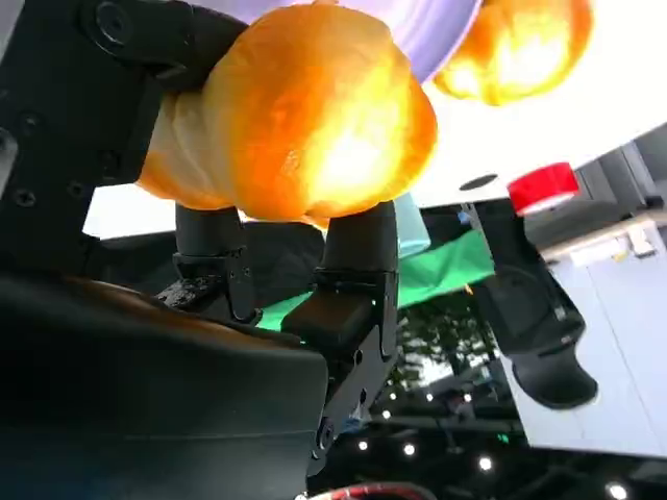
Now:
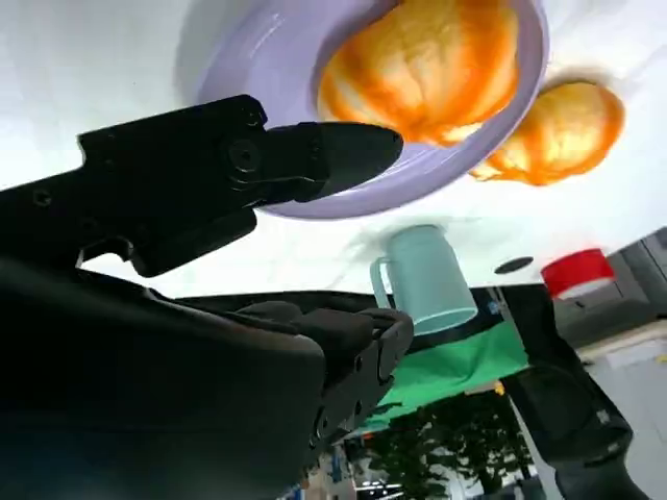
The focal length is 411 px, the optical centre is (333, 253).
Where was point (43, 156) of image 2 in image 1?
out of view
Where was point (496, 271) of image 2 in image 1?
[461, 188]
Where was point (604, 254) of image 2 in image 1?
[572, 167]
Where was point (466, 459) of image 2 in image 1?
[439, 348]
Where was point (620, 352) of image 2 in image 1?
[584, 251]
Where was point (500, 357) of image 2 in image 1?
[466, 266]
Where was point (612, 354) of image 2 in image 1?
[576, 253]
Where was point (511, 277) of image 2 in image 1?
[476, 193]
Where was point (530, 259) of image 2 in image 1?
[495, 176]
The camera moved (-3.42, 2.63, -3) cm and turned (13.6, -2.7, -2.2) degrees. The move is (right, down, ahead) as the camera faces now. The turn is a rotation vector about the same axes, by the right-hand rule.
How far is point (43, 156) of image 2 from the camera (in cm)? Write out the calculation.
Same point in image 1: out of view, so can't triangulate
Depth by eye ~ 23.1 cm
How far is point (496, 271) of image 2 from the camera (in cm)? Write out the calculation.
Same point in image 1: (461, 188)
Lens distortion: small
With the camera's turn undone = (461, 188) rotated by (-13.6, 2.7, 2.2) degrees = (482, 291)
Shift in y = 291 - 271 = 20 px
Pixels from centre = 291 - 253 = 38 px
Depth = (focal length * move down - pixels from centre * move ahead) / shift = (411 * 2.63 - 38 * (-3)) / 20 = (1080.93 - (-114)) / 20 = 1194.93 / 20 = 59.7 cm
